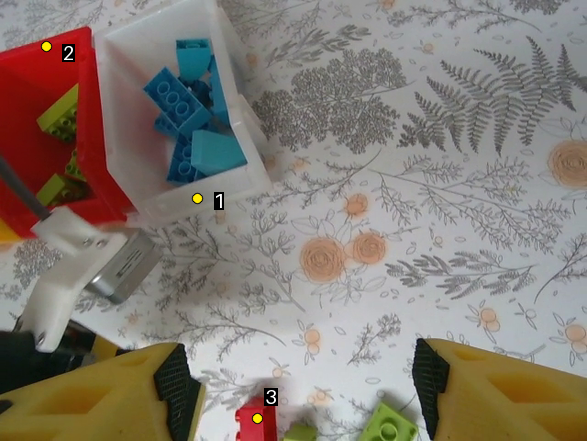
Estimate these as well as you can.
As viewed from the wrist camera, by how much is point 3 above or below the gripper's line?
down 6.9 inches

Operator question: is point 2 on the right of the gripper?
no

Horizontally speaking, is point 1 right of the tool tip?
no

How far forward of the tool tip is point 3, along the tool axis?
4.3 inches

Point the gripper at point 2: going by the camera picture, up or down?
up

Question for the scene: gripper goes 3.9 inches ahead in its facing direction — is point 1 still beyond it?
yes

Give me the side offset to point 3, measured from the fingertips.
left 1.2 inches

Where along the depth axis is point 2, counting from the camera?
13.3 inches

